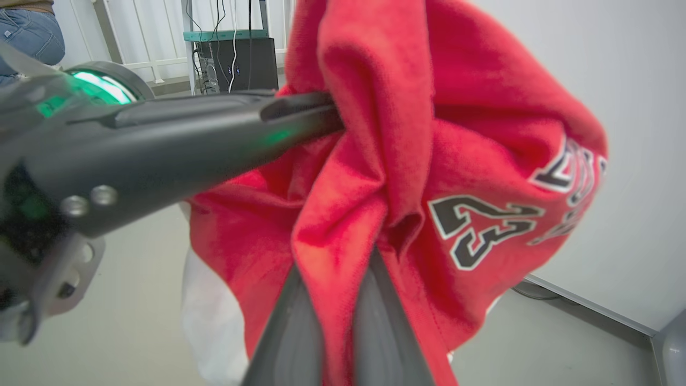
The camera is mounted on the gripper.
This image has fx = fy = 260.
Identify the one closer to the camera: point (242, 49) or point (600, 338). Answer: point (600, 338)
Quick one: depth of point (608, 294), in metres? Digits only. Answer: 0.528
How far is point (262, 62) from me, looking through this camera, in metres? Digits only. Answer: 1.791
Which object has the greater depth, point (102, 304) or point (591, 55)? Answer: point (102, 304)
